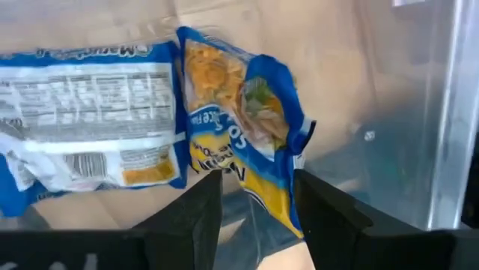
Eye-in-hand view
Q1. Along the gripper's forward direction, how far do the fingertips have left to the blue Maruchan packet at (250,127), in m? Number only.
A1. 0.024

